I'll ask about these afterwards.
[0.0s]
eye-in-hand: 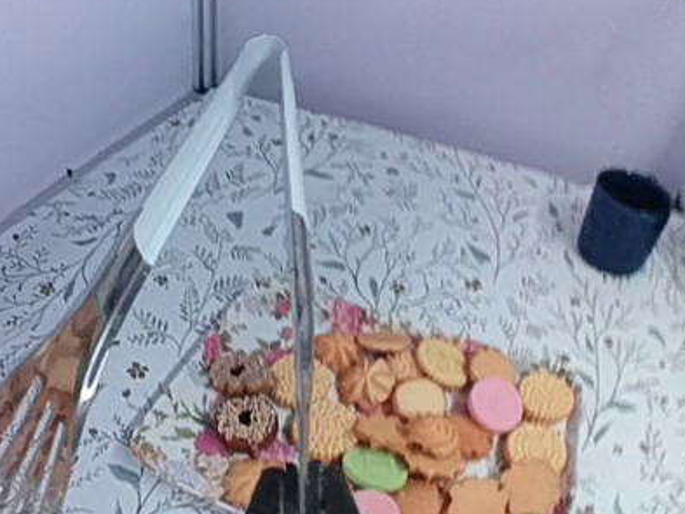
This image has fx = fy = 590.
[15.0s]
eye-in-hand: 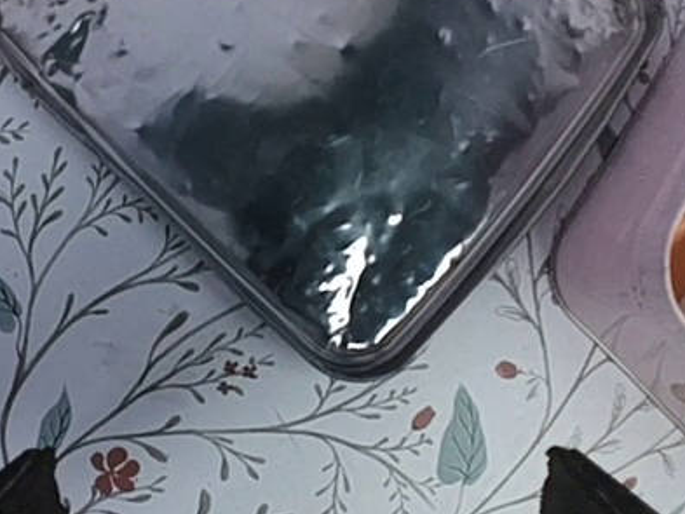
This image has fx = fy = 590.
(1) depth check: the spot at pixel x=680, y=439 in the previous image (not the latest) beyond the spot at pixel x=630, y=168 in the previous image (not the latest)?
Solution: No.
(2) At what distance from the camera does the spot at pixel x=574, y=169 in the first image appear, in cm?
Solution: Approximately 78.1 cm.
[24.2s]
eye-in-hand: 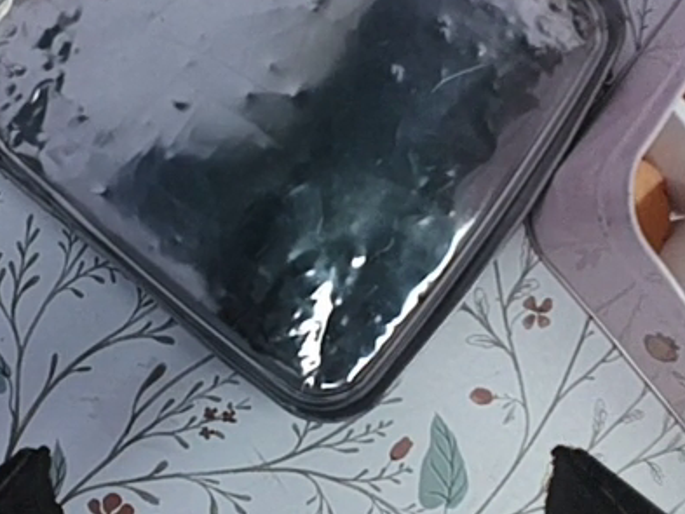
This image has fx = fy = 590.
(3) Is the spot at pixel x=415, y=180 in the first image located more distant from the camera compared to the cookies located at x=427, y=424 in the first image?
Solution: Yes.
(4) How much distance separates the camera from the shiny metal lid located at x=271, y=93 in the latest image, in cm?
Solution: I'd estimate 17.6 cm.
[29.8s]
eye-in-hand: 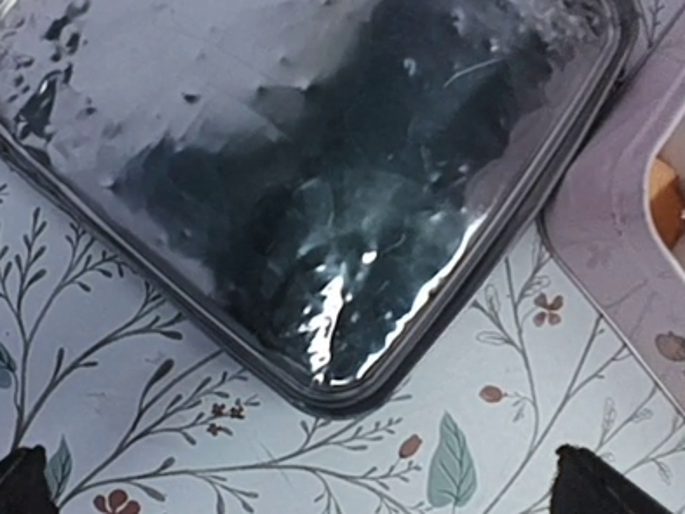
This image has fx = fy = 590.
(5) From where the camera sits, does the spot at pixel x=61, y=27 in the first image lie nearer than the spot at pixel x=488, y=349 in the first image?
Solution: No.
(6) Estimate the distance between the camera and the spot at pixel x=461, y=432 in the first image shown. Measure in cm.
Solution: I'd say 41.3 cm.
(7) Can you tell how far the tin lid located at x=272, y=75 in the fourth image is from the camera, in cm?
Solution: It's roughly 17.4 cm from the lens.
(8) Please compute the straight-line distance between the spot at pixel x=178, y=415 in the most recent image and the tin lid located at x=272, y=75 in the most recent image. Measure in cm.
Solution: roughly 10.7 cm
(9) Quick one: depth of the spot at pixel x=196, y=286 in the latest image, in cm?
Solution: 17.1 cm or so.
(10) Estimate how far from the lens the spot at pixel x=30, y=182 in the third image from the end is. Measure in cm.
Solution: The spot at pixel x=30, y=182 in the third image from the end sits about 16.0 cm away.
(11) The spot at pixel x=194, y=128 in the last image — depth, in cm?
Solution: Close to 17.0 cm.
